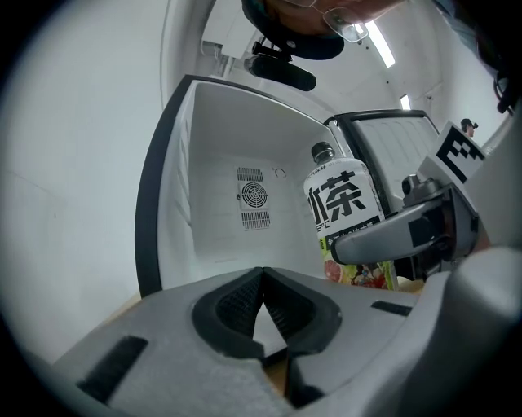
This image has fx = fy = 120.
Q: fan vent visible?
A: yes
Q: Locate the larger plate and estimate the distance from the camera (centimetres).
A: I'd need a view that shows the larger plate, and this one doesn't.
